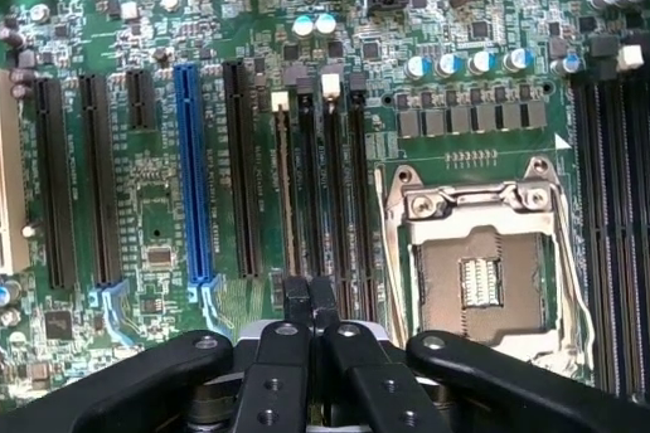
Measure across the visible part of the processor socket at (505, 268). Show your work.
Real size: about 6.8 cm
Edges: (408, 274), (575, 264)
Size in pixels = sqrt((575 - 408)^2 + (274 - 264)^2) = 167 px
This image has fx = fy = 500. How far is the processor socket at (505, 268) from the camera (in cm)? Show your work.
Depth = focal length * real size / size in pixels = 500 * 6.8 / 167 = 20.4 cm
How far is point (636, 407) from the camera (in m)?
0.080
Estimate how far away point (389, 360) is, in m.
0.100
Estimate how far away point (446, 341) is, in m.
0.105
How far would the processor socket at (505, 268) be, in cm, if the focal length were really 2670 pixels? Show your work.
Depth = focal length * real size / size in pixels = 2670 * 6.8 / 167 = 108.7 cm
